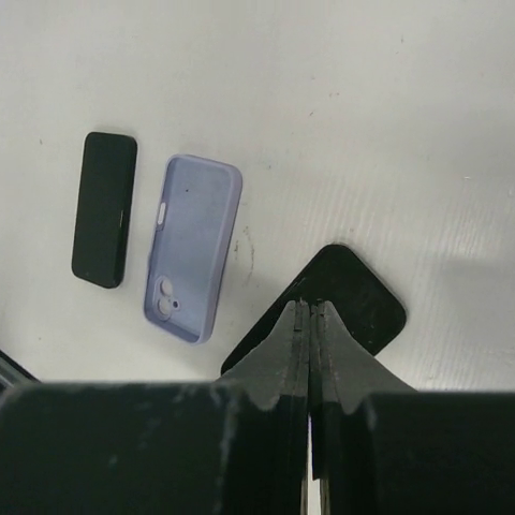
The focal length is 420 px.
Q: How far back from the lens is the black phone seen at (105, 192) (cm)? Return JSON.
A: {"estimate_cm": 39.6}
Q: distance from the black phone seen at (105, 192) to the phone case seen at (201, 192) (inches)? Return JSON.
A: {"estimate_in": 4.7}
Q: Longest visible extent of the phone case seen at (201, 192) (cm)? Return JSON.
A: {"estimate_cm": 15.2}
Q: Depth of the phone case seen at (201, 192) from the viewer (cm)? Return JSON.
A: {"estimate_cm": 34.2}
